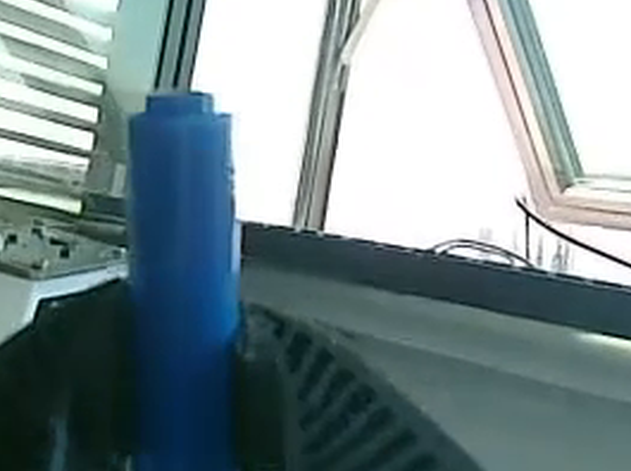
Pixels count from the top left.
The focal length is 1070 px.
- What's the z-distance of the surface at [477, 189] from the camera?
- Its depth is about 108.0 centimeters.
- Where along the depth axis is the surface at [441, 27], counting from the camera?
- The depth is 102.4 centimeters.
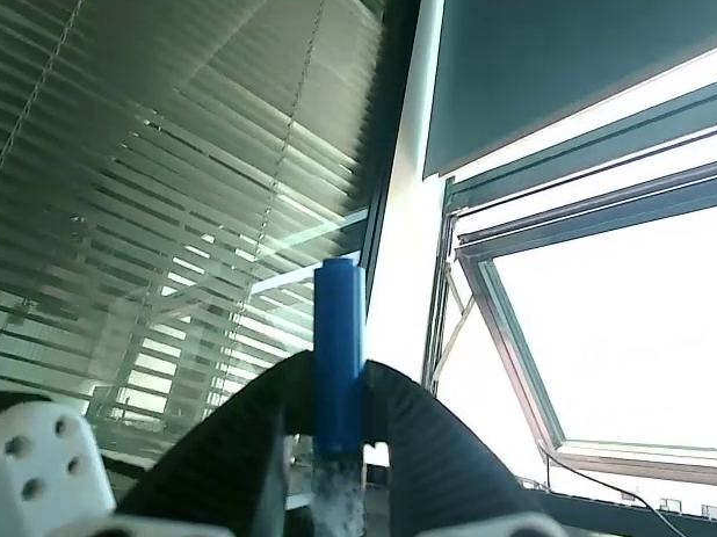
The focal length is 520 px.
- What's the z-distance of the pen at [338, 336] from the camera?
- Its depth is about 12.2 centimeters.
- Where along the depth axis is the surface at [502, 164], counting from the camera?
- The depth is 90.8 centimeters.
